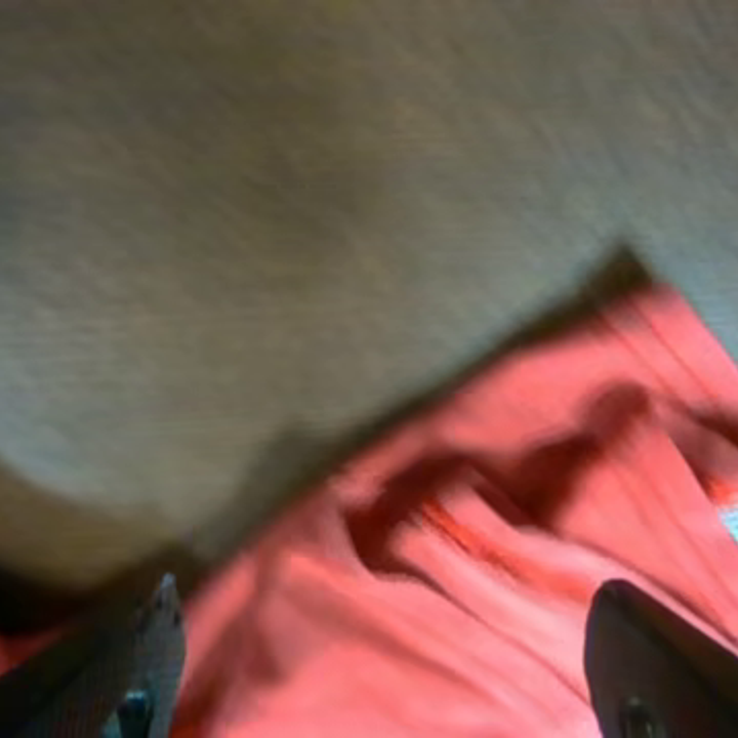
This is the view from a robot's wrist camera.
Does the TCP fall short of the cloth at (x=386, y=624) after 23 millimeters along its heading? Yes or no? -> Yes
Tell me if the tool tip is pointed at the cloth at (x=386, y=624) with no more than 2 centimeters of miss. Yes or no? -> No
